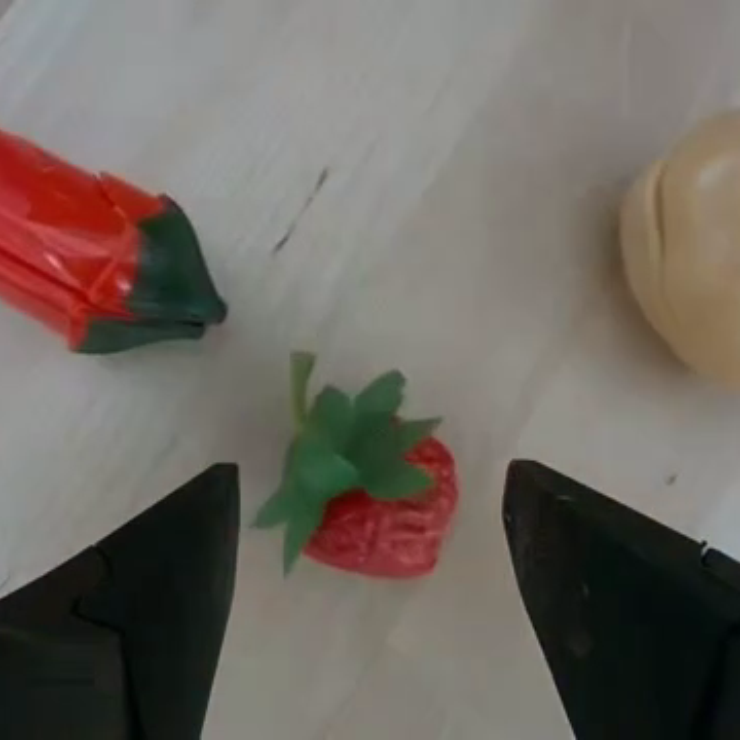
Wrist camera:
(1) Suppose a light puff of air blows the strawberry @ (375, 484) slightly toward the camera's left. Do the strawberry @ (375, 484) and the red chili @ (3, 206) end up further apart or closer together?
Solution: closer together
(2) If the photo is cropped starting at the lower edge, would the strawberry @ (375, 484) be removed before the red chili @ (3, 206)?
Solution: yes
(3) If the red chili @ (3, 206) were slid left in the camera's view with the gripper held still, would the two get closer?
Solution: no
(4) Reading the photo row by row from the top, which of the red chili @ (3, 206) or the strawberry @ (375, 484) would you reach first?
Solution: the red chili
